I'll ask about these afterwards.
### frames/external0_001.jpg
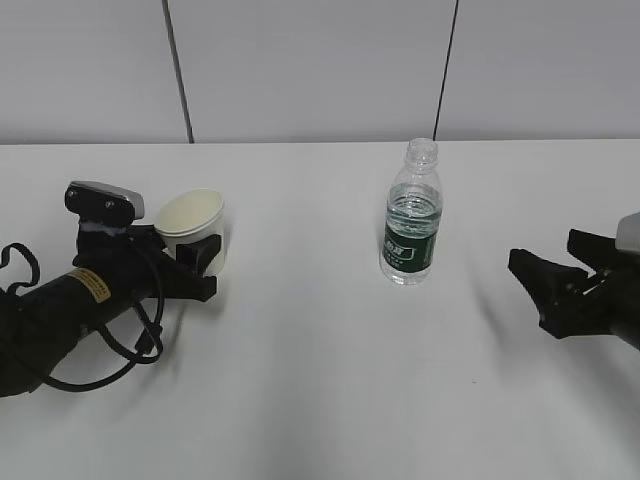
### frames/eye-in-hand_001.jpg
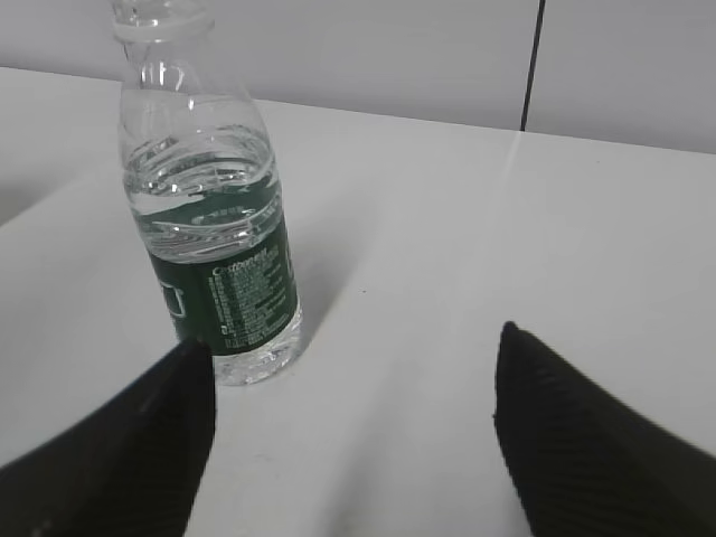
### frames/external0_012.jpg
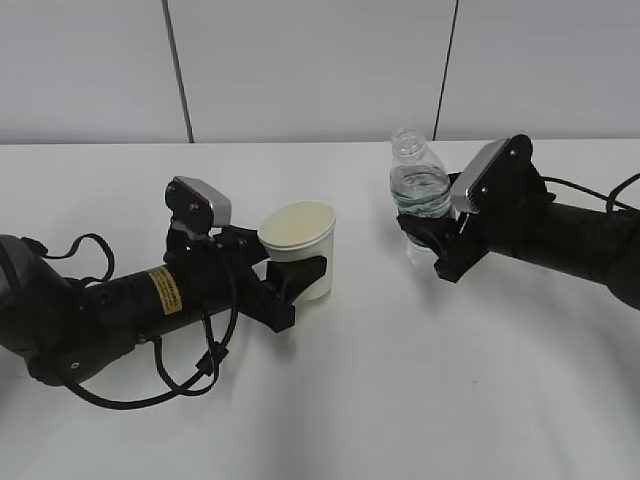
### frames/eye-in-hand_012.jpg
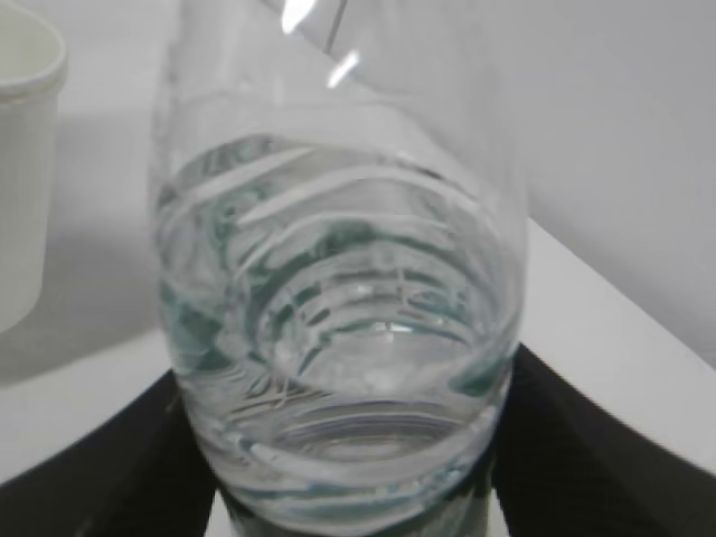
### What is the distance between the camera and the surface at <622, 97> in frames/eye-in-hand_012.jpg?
35.2 centimetres

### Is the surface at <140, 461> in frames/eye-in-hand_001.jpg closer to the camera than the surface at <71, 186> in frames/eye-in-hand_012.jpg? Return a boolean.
True

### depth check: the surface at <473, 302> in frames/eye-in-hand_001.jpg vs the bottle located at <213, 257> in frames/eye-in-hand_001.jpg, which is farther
The surface at <473, 302> in frames/eye-in-hand_001.jpg

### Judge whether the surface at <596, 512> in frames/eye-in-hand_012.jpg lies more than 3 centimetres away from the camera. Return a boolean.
True

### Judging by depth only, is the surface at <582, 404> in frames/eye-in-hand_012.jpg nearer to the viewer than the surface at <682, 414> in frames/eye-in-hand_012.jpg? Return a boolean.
True

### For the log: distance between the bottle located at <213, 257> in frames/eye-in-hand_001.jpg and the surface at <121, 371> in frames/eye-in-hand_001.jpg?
11.2 centimetres

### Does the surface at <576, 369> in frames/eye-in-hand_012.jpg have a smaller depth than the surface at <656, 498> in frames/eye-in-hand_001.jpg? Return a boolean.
False

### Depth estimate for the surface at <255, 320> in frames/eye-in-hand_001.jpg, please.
23.2 centimetres

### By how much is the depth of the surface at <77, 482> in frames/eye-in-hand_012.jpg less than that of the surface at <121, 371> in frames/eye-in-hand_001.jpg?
20.9 centimetres

